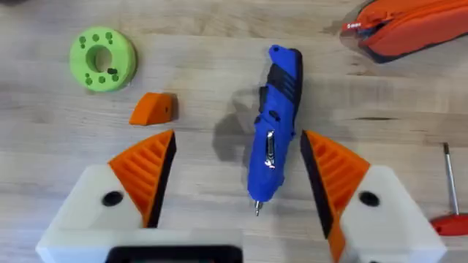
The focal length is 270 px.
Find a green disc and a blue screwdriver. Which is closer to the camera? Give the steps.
Green disc: at (102, 59), depth ≈ 38.5 cm
Blue screwdriver: at (274, 131), depth ≈ 33.7 cm
Comparison: 33.7 < 38.5
Answer: blue screwdriver
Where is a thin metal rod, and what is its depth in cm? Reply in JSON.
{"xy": [450, 179], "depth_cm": 36.9}
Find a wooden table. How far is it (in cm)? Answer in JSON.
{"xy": [189, 29], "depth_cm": 37.7}
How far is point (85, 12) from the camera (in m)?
0.38
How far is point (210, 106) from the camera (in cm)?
38.3
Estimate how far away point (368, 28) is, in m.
0.31
